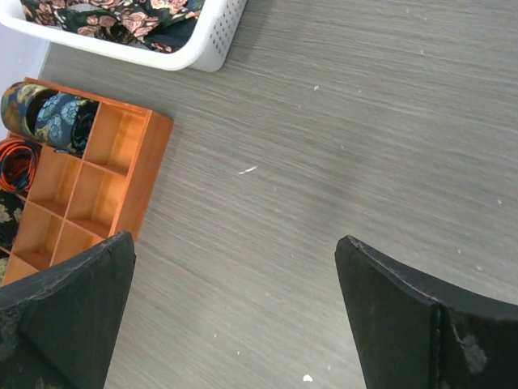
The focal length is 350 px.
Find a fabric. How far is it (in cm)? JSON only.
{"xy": [67, 113], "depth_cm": 45.2}
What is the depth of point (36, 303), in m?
0.077
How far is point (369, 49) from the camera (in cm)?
37.9
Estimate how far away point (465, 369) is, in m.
0.064
